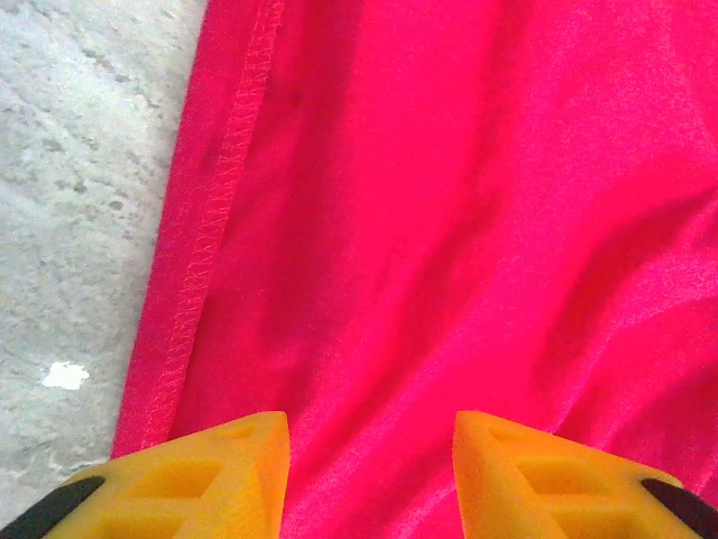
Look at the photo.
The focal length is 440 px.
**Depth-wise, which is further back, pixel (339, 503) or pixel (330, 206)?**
pixel (339, 503)

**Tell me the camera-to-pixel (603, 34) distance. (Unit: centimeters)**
12.5

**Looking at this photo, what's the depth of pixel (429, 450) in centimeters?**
13.9

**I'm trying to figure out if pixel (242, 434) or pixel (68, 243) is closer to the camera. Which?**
pixel (242, 434)

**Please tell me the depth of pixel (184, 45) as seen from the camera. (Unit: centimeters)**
10.0

